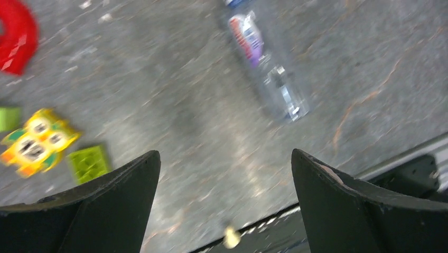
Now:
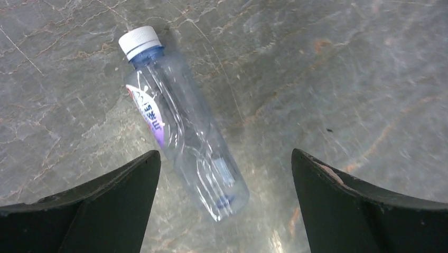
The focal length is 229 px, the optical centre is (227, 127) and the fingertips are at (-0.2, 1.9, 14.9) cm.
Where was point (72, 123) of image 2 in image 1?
[174, 58]
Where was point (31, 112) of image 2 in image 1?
[143, 49]
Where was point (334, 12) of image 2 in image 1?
out of view
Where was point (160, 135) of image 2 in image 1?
[255, 55]
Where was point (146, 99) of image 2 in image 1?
[249, 25]
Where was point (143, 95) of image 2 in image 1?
[245, 23]
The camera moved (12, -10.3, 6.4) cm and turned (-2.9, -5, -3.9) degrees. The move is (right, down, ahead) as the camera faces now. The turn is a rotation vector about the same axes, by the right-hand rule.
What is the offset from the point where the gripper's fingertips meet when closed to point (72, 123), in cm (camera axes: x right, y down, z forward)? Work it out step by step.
In image 1: (174, 58)
Lens distortion: small
Without the rotation = (174, 58) rotated by (2.9, 5, 3.9) degrees = (199, 44)
Shift in x = 199 - 72 = 127 px
Pixels from centre = 199 - 227 = -28 px
Depth = (focal length × move right - pixels from centre × move ahead) / shift = (229 × 12 - (-28) × 6.4) / 127 = (2748 - (-179.2)) / 127 = 2927.2 / 127 = 23.0 cm
Right of the camera ≈ -15.7 cm
Down from the camera ≈ -0.4 cm
From the fingertips = (right, down, depth) - fingertips = (-15.7, -0.4, 23.0) - (-0.2, 1.9, 14.9) = (-15.5, -2.3, 8.1) cm
If I closed now, would that point be between the fingertips? no
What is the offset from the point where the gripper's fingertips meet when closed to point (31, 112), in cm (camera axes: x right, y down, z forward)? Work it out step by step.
In image 1: (143, 49)
Lens distortion: small
Without the rotation = (143, 49) rotated by (2.9, 5, 3.9) degrees = (169, 33)
Shift in x = 169 - 31 = 138 px
Pixels from centre = 169 - 227 = -58 px
Depth = (focal length × move right - pixels from centre × move ahead) / shift = (229 × 12 - (-58) × 6.4) / 138 = (2748 - (-371.2)) / 138 = 3119.2 / 138 = 22.6 cm
Right of the camera ≈ -19.6 cm
Down from the camera ≈ -1.5 cm
From the fingertips = (right, down, depth) - fingertips = (-19.6, -1.5, 22.6) - (-0.2, 1.9, 14.9) = (-19.4, -3.4, 7.7) cm
If I closed now, would that point be between the fingertips? no
